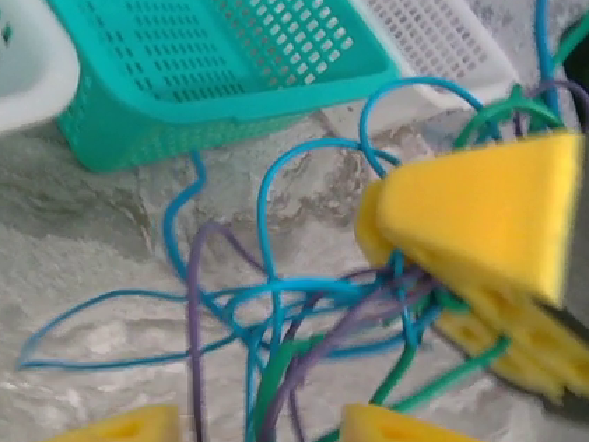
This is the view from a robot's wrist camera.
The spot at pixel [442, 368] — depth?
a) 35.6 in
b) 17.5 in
b) 17.5 in
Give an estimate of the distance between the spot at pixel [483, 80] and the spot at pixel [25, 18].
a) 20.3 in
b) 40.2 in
a) 20.3 in
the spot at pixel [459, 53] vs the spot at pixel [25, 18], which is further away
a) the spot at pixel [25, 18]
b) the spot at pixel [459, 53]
b) the spot at pixel [459, 53]
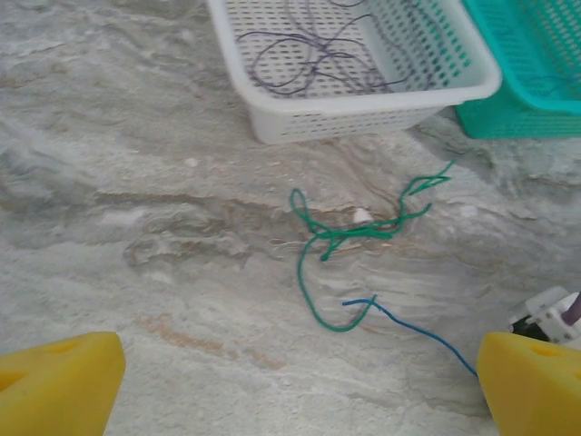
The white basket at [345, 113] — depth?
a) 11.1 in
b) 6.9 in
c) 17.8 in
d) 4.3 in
a) 11.1 in
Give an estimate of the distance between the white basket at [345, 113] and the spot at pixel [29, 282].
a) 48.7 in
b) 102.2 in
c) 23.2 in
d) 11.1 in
d) 11.1 in
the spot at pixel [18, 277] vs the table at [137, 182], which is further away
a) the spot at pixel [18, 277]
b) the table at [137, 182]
b) the table at [137, 182]
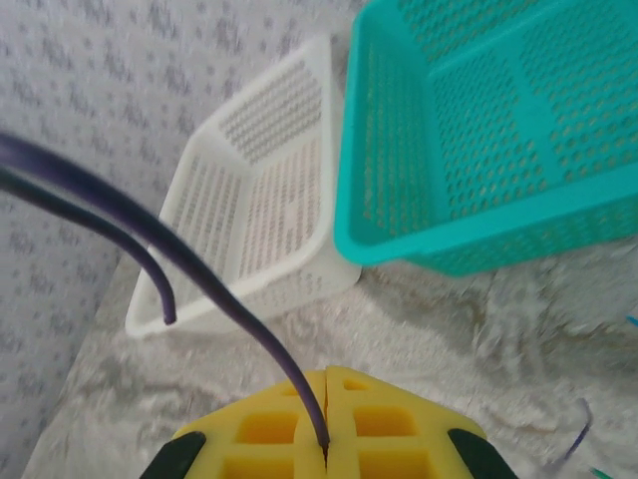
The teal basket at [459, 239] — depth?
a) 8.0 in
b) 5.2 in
a) 8.0 in
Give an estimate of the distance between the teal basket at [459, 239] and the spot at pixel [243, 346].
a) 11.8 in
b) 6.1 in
a) 11.8 in
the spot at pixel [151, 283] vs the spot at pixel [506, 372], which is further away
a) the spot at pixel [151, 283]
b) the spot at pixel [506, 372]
a) the spot at pixel [151, 283]
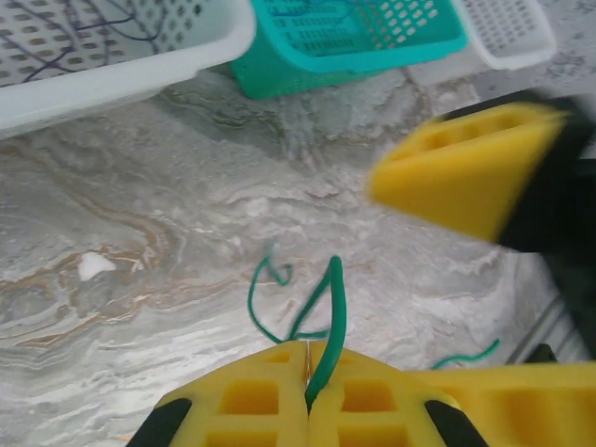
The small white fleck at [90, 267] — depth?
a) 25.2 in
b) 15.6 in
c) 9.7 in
c) 9.7 in
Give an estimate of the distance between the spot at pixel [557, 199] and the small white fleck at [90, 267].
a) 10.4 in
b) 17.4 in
a) 10.4 in
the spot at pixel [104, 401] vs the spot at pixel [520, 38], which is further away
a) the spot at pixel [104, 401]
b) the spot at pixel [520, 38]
b) the spot at pixel [520, 38]
